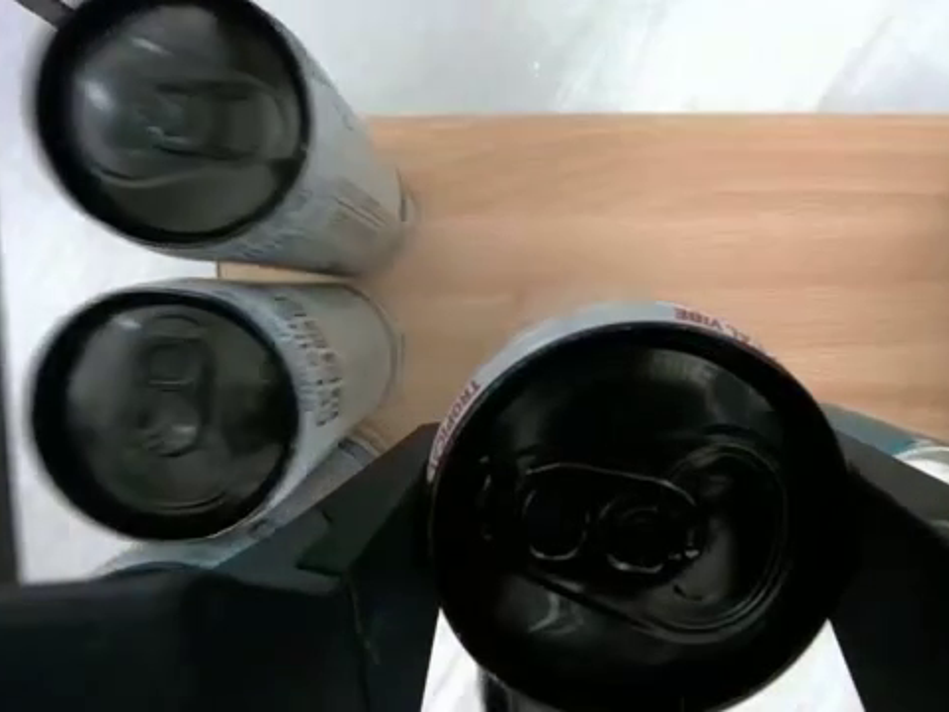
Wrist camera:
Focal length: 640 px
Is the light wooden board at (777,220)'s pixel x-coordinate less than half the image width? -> no
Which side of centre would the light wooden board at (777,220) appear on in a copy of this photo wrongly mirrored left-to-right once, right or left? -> left
